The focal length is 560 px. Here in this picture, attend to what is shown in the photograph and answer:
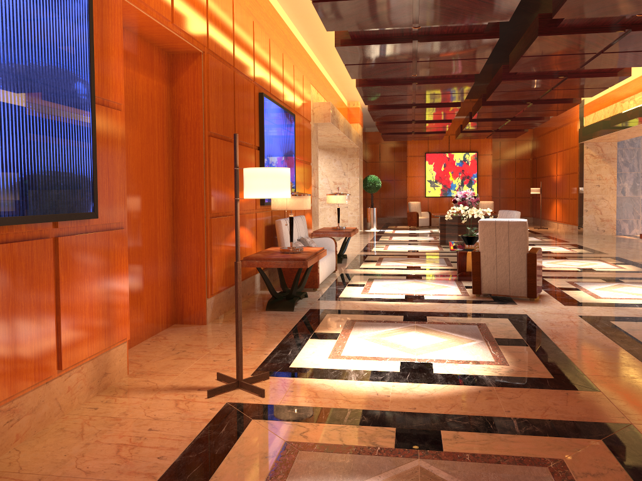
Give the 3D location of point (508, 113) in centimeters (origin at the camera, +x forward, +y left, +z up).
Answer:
(1398, -471, 265)

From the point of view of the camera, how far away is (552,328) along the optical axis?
517 cm

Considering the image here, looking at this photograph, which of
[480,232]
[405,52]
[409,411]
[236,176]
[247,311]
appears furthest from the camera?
[405,52]

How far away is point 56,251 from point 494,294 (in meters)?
5.33

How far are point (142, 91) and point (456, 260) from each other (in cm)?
729

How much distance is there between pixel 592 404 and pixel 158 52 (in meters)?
4.48

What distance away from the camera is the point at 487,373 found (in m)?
3.89

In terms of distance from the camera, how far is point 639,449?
272cm

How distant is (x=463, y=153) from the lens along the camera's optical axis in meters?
21.4

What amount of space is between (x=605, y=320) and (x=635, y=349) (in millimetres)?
1072

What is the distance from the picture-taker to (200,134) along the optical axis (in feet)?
17.6

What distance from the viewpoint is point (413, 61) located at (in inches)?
338

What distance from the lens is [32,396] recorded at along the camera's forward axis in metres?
2.94

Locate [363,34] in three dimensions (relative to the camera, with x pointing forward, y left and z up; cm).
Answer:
(735, -57, 243)

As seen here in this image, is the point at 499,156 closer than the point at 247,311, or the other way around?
the point at 247,311

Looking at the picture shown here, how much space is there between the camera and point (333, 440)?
9.35 ft

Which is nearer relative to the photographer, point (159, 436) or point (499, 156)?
point (159, 436)

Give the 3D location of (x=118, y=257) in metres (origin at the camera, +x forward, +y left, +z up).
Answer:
(3.72, 1.35, -0.26)

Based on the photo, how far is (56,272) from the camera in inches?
122

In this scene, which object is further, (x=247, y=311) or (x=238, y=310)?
(x=247, y=311)

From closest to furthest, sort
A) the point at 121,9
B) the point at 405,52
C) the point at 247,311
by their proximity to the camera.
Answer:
the point at 121,9 → the point at 247,311 → the point at 405,52

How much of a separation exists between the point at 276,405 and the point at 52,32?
8.01 ft

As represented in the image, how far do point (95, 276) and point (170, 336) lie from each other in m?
1.72
